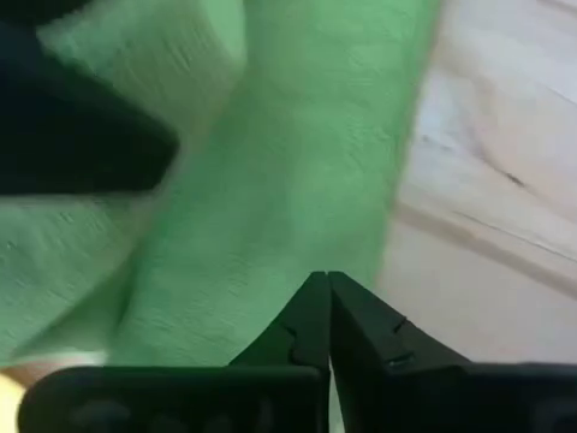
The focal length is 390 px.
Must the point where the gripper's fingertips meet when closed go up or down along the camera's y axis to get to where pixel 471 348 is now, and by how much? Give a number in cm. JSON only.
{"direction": "down", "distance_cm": 2.1}

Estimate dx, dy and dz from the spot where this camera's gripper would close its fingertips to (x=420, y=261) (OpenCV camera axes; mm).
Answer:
(32, -5, 16)

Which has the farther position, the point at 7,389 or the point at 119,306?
the point at 7,389

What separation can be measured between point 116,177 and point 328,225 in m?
0.082

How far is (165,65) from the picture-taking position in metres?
0.076

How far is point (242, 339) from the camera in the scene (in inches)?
5.58

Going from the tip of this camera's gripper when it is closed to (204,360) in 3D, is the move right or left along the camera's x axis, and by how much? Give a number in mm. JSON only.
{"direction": "left", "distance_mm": 42}

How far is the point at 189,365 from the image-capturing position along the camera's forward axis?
147 mm

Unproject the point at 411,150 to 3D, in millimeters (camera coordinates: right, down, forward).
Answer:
(40, -21, 126)

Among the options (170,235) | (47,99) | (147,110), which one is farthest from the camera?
(170,235)

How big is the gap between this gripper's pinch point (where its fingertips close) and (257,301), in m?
0.039

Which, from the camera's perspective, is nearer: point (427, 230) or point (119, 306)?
point (427, 230)

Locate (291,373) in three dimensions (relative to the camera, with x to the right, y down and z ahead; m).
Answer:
(0.000, 0.014, 0.035)

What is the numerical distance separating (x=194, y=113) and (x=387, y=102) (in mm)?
68

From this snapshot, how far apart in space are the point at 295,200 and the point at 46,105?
92mm

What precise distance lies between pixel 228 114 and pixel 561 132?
104mm

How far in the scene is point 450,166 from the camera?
122 mm

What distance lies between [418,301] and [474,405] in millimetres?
93

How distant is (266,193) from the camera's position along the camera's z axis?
0.137 meters

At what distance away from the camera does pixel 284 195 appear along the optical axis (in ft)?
0.444

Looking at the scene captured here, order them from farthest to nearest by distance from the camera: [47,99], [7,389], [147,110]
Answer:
1. [7,389]
2. [147,110]
3. [47,99]

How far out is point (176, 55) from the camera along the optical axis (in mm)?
76

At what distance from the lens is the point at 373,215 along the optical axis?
0.128m

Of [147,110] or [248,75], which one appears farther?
[248,75]

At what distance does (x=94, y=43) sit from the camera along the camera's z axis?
0.071 meters

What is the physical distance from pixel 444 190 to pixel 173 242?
9.7cm

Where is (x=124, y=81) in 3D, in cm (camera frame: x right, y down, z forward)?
(-3.1, -2.6, 7.4)
